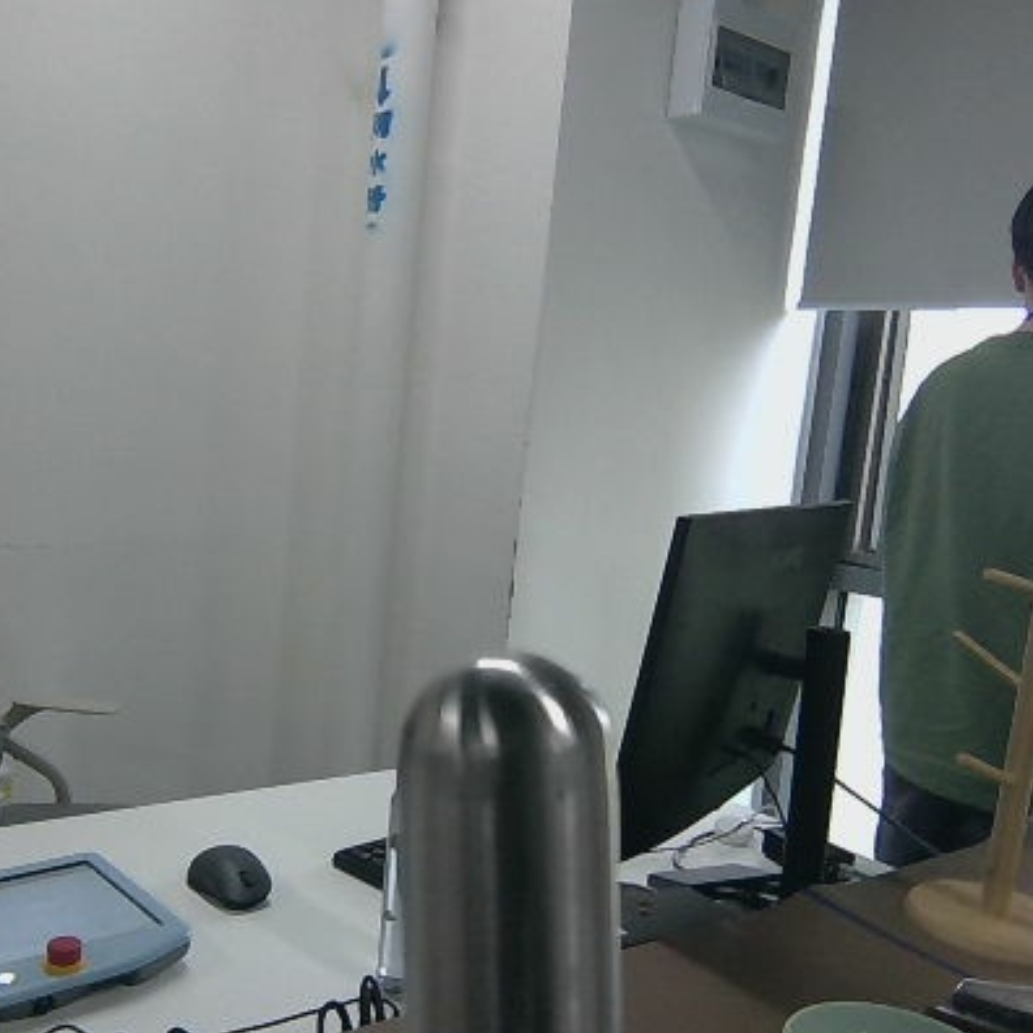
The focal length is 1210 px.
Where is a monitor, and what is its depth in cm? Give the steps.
Position in the image: (749, 575)
Opposite edges: (687, 824), (765, 510)
Span in pixels = √((765 - 687)² + (824 - 510)²) = 324 px
Real span ≈ 31.0 cm
Distance = focal length × real span / span in pixels = 1210 × 31.0 / 324 = 115.8 cm
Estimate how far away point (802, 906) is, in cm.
108.9
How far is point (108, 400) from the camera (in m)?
2.600
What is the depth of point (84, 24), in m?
2.411
